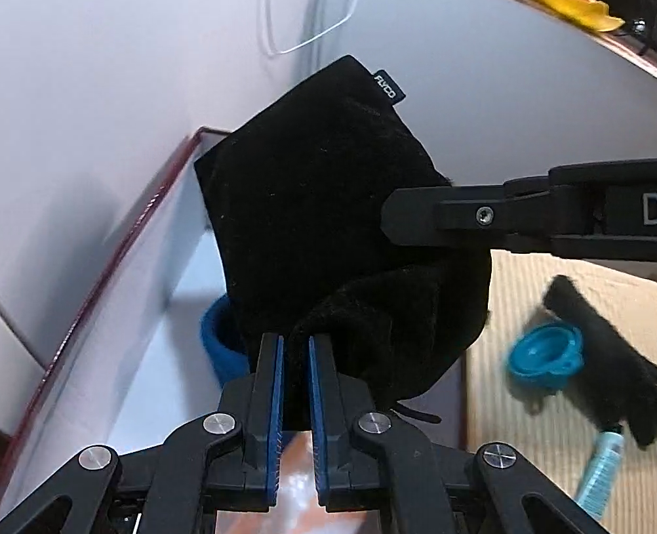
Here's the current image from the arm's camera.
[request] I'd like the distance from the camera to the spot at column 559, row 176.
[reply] Close to 8.8 cm.
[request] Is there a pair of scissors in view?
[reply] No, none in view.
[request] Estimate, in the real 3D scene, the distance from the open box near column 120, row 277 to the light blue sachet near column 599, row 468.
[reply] I get 35.9 cm.
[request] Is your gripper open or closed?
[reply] It is mostly closed, with only a narrow gap between the fingers at the black fabric.
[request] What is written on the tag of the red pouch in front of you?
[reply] The pouch is black, not red, and its tag reads FLYCO.
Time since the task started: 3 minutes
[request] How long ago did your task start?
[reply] 3 minutes ago
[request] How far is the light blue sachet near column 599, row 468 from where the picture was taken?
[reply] Around 23.1 cm.
